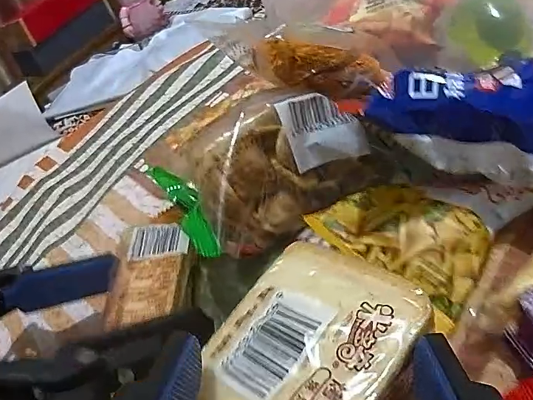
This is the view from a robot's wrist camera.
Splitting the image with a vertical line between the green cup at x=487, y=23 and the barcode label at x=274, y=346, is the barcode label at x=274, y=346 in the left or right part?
Left
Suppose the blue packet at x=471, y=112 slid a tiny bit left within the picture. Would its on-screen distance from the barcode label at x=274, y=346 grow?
No
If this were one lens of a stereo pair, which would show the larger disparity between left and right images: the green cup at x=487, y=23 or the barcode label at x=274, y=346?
The barcode label
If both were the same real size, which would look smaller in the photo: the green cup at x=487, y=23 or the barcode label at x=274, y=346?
The green cup
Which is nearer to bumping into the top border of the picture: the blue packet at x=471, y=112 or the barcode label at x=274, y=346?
The blue packet
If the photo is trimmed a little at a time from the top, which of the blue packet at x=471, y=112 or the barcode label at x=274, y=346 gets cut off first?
The blue packet
